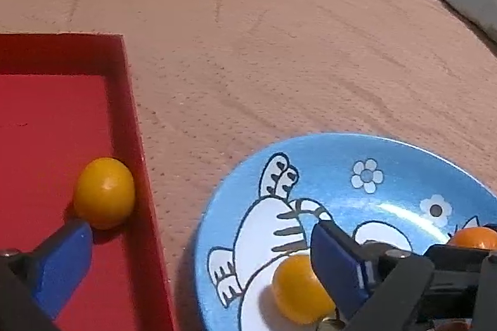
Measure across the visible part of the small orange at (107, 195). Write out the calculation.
Physical size ≈ 3.1 cm
Edges: (80, 174), (130, 212)
Apparent size = √((130 − 80)² + (212 − 174)²) = 63 px
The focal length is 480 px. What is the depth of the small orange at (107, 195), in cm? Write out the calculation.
Distance from the camera = focal length × physical size / apparent size = 480 × 3.1 / 63 = 23.6 cm
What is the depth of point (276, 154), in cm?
26.8
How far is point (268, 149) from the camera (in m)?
0.266
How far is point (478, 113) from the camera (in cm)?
37.5
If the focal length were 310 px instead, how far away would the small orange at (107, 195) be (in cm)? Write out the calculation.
Distance from the camera = focal length × physical size / apparent size = 310 × 3.1 / 63 = 15.3 cm
